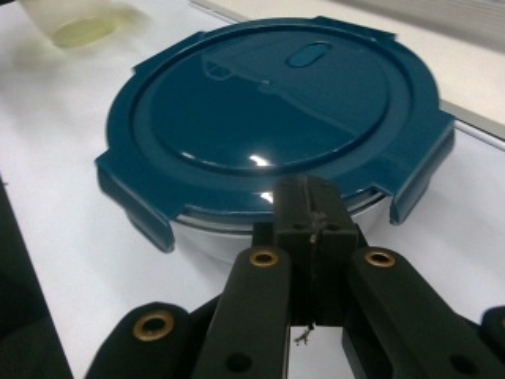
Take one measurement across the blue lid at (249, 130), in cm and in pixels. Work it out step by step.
Real size: about 12.8 cm
Edges: (109, 148), (438, 108)
Apparent size = sqrt((438 - 109)^2 + (148 - 108)^2) = 331 px
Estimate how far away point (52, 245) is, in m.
0.196
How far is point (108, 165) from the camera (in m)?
0.124
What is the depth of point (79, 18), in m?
0.355
